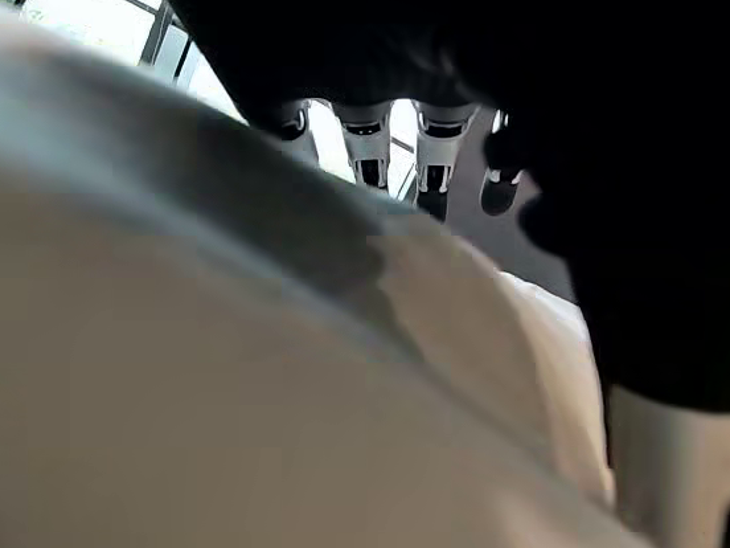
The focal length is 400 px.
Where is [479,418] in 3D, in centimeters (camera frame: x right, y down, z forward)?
(2.0, 2.5, 6.9)

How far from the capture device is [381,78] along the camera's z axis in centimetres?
7.9

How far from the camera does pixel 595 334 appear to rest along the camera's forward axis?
0.066m

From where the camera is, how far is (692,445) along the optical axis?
2.37 inches

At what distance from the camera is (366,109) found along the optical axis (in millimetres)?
112

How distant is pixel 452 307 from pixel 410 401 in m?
0.033

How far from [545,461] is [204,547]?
54mm

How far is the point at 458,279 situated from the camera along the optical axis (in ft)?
0.296

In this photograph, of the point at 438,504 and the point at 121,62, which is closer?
the point at 438,504

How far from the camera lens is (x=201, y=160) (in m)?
0.074

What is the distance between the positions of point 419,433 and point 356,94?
0.068 metres

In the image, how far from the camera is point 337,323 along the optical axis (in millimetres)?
65

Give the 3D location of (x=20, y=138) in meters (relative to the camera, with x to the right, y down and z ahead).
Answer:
(-0.053, -0.021, 0.063)

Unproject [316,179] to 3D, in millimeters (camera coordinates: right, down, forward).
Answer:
(-10, -21, 87)

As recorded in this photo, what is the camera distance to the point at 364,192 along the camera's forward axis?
0.319ft

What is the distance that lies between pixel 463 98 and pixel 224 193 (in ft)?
0.202

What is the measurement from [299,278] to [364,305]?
0.55 inches

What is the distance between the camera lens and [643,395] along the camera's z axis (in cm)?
6.4

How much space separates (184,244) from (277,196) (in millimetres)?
22

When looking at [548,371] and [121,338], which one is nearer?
[121,338]

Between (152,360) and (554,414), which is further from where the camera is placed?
(554,414)
